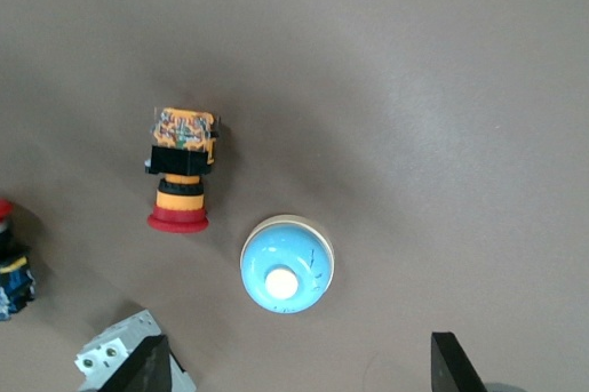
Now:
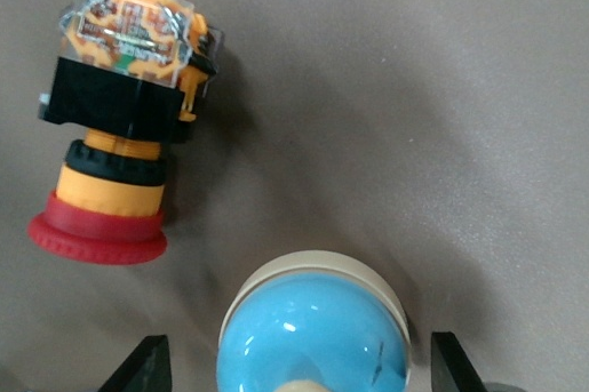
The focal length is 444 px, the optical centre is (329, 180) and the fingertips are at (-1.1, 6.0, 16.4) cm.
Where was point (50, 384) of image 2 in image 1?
[158, 303]
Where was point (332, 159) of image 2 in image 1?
[281, 170]
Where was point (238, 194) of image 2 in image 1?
[239, 193]
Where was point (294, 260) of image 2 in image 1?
[271, 220]
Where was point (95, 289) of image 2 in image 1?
[178, 246]
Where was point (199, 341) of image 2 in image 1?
[229, 269]
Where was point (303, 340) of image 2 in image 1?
[278, 254]
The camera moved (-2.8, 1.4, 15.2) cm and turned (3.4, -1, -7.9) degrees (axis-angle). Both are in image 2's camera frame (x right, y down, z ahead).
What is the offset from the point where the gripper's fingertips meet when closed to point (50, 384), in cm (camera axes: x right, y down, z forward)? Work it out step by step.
Same point in image 1: (158, 303)
Lens distortion: small
Without the rotation = (158, 303) rotated by (-3.4, 1, 7.9) degrees = (147, 306)
Disparity in x = 147 - 50 = 97 px
Pixels from centre = 147 - 329 = -182 px
Depth = (focal length * move right - pixels from centre * move ahead) / disparity = (444 * (-2.8) - (-182) * 15.2) / 97 = (-1243.2 - (-2766.4)) / 97 = 1523.2 / 97 = 15.7 cm
Right of the camera ~ -10.0 cm
Down from the camera ~ 7.4 cm
From the fingertips = (right, down, depth) - fingertips = (-10.0, 7.4, 15.7) - (-1.1, 6.0, 16.4) = (-8.9, 1.4, -0.7) cm
Would closing now pinch that exact spot? no
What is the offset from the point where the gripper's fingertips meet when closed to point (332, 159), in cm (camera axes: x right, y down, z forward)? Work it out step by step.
Same point in image 1: (281, 170)
Lens distortion: small
Without the rotation = (281, 170) rotated by (-3.4, 1, 7.9) degrees = (289, 190)
Disparity in x = 289 - 332 = -43 px
Pixels from centre = 289 - 329 = -40 px
Depth = (focal length * move right - pixels from centre * move ahead) / disparity = (444 * (-2.8) - (-40) * 15.2) / (-43) = (-1243.2 - (-608)) / (-43) = -635.2 / (-43) = 14.8 cm
Right of the camera = (x - centre x) * depth / focal length = (332 - 329) * 14.8 / 444 = 0.1 cm
Down from the camera = (y - centre y) * depth / focal length = (159 - 180) * 14.8 / 444 = -0.7 cm
From the fingertips = (right, down, depth) - fingertips = (0.1, -0.7, 14.8) - (-1.1, 6.0, 16.4) = (1.2, -6.7, -1.6) cm
Would closing now pinch that exact spot? no
